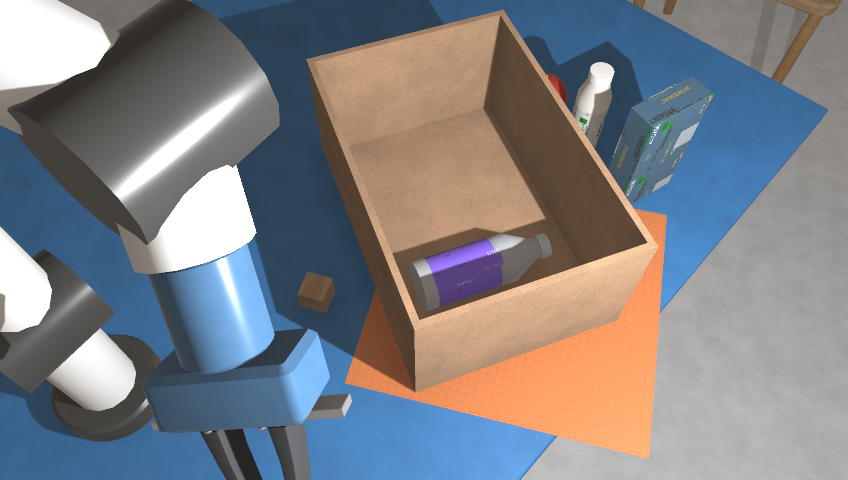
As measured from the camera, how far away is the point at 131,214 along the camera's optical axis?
1.009 ft

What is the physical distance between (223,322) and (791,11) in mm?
2289

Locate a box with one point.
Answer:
[657, 137]

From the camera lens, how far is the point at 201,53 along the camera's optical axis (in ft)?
1.058

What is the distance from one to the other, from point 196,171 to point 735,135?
34.10 inches

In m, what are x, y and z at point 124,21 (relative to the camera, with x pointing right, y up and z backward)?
(-0.921, 0.672, -2.079)

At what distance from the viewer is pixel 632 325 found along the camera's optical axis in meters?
0.816

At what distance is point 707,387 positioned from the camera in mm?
1462

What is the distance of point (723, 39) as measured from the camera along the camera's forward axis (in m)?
2.047

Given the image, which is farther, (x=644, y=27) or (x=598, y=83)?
(x=644, y=27)

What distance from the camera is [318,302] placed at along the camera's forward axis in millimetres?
802

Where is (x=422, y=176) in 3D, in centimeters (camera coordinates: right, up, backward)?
(-0.2, 8.7, -93.2)

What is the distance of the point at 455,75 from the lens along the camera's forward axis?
3.022 feet

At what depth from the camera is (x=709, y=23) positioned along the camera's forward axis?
6.839 ft

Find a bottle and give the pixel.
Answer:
[475,267]

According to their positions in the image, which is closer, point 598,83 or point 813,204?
point 598,83

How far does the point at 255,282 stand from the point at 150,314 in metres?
0.510

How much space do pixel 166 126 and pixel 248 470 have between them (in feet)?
0.739
